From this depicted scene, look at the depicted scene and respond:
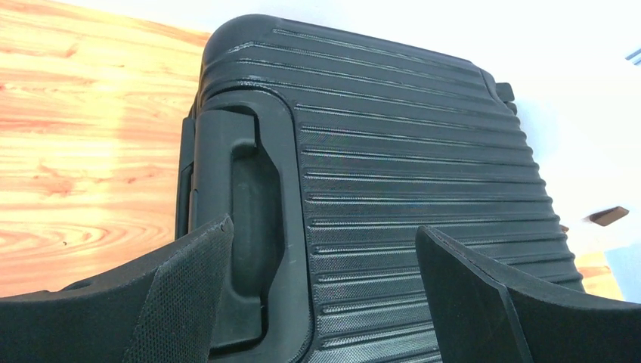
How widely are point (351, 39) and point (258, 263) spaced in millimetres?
228

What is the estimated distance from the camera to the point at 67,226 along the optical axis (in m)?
0.35

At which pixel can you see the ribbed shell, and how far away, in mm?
[408,151], 286 mm

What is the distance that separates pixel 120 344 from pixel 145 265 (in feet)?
0.08

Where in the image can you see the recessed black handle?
(249, 219)

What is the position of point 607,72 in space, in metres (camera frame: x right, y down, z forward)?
(0.409, -0.163, 0.469)

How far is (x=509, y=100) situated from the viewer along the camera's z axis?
422 millimetres

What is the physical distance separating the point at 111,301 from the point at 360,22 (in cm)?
59.9

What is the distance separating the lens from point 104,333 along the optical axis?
6.3cm

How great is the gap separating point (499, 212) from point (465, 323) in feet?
0.78

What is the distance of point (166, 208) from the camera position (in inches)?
15.76

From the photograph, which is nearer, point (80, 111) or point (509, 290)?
point (509, 290)

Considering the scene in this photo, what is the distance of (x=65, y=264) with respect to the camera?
1.109 ft

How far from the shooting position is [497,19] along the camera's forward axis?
1.956ft

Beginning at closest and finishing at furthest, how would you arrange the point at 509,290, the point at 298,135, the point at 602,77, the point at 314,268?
the point at 509,290
the point at 314,268
the point at 298,135
the point at 602,77

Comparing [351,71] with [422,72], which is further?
[422,72]

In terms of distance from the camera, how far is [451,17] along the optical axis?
1.909 ft

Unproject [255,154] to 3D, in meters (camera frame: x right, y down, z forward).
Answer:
(-0.053, -0.023, 0.244)

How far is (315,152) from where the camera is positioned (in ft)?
0.82
